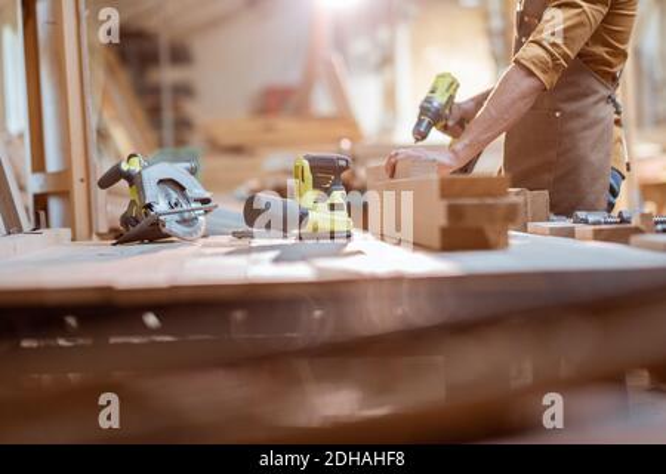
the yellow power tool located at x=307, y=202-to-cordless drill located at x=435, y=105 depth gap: 0.4 meters
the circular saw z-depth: 2.4 meters
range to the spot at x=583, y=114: 2.7 meters
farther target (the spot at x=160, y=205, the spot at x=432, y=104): the spot at x=432, y=104
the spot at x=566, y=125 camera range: 2.7 meters
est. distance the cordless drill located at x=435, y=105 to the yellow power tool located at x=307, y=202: 0.6 meters
